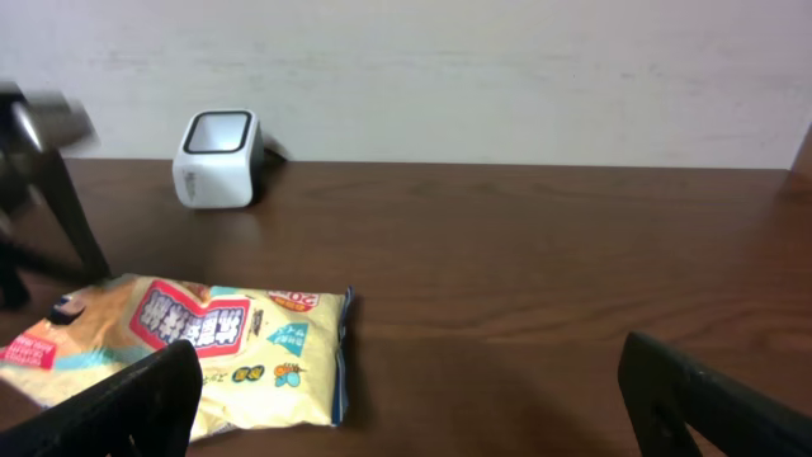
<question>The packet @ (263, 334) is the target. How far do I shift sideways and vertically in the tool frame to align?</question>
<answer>Left: 9.0 cm, down: 10.0 cm.</answer>
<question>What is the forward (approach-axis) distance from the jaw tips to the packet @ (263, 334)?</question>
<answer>Approx. 13.7 cm.</answer>
